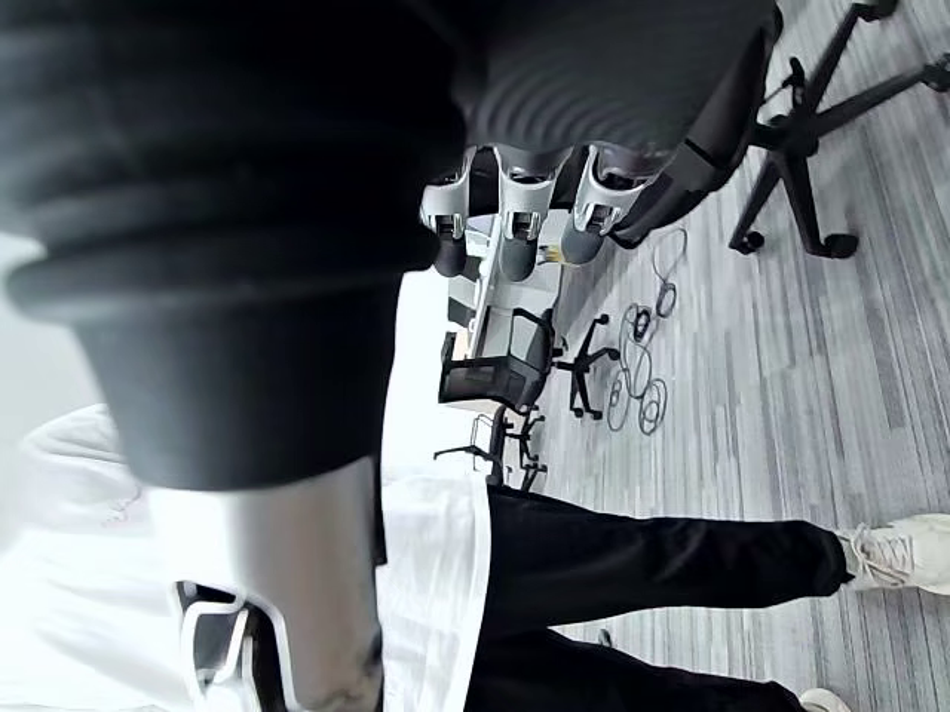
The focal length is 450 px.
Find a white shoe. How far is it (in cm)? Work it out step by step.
Position in the image: (901, 555)
Endpoints: (894, 522), (894, 588)
Apparent span = 588 - 522 = 66 px
Physical span: about 10.3 cm
Depth = focal length * physical span / apparent span = 450 * 10.3 / 66 = 70.2 cm
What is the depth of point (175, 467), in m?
0.064
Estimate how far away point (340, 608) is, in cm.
8.4
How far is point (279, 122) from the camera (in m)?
0.048
